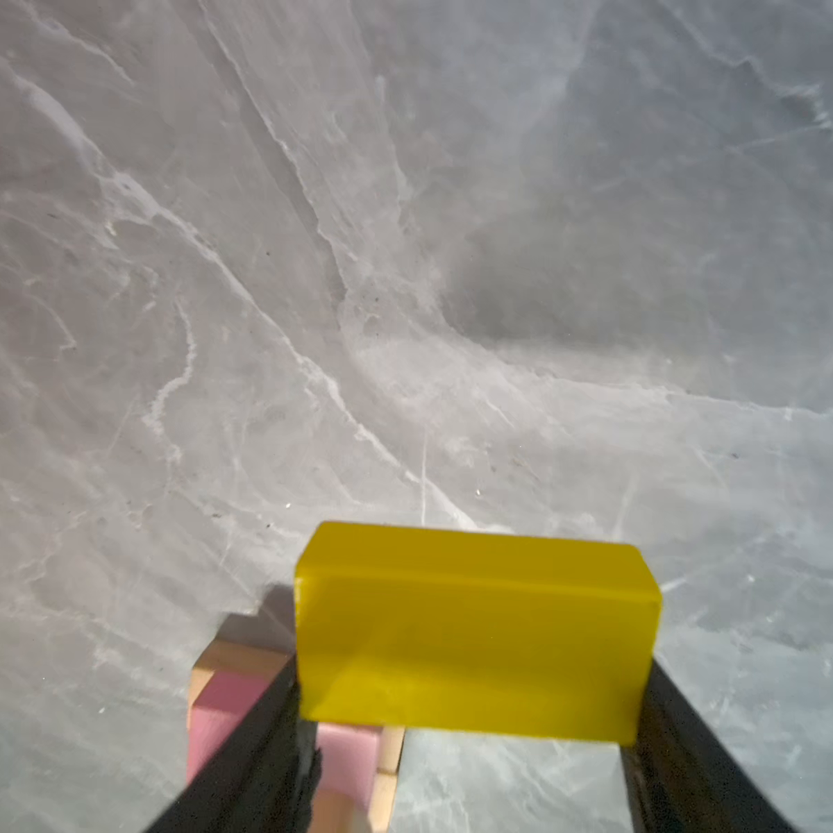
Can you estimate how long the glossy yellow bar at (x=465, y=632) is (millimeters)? It comes to about 59 millimeters.
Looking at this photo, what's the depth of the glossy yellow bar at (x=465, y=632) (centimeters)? Roughly 7.8 centimeters.
